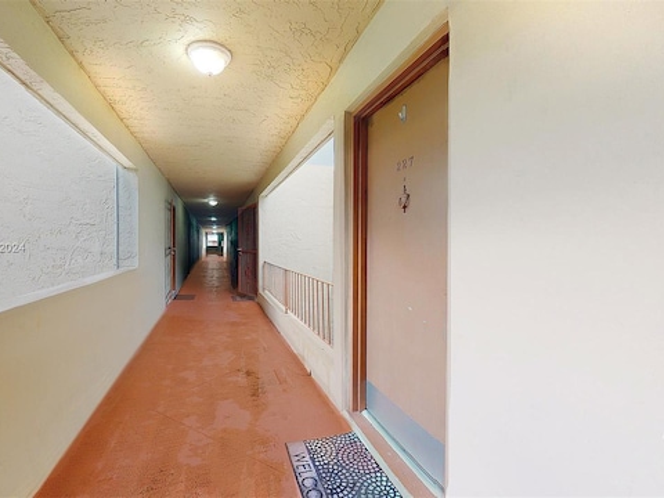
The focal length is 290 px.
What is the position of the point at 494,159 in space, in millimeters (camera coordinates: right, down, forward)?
(456, -260, 932)

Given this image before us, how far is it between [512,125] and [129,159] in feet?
9.77

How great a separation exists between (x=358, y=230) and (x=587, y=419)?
4.27 ft

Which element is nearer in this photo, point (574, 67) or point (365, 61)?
point (574, 67)

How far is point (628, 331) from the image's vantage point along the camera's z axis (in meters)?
0.68

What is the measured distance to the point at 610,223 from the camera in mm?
695

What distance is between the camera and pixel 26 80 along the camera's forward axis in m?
1.20

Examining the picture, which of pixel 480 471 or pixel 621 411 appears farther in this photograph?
pixel 480 471

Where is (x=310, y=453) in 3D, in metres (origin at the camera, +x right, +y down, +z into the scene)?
(-0.14, 1.10, 1.57)

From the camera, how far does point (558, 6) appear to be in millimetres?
783

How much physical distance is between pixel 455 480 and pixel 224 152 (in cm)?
348

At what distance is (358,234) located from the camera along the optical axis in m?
1.87

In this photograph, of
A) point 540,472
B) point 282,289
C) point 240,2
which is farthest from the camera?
point 282,289

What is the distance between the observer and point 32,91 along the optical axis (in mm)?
1273

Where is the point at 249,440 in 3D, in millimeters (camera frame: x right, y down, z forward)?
(-495, 1105, 1621)

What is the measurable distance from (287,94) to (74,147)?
1568 mm

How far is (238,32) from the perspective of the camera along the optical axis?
146 centimetres

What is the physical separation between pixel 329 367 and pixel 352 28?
2.10 m

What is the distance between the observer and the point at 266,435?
168 centimetres

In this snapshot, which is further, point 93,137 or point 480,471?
point 93,137

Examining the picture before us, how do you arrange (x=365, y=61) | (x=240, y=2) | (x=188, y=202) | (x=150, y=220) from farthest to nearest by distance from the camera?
(x=188, y=202)
(x=150, y=220)
(x=365, y=61)
(x=240, y=2)

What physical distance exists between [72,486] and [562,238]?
2.13m

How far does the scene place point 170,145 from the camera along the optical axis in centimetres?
298
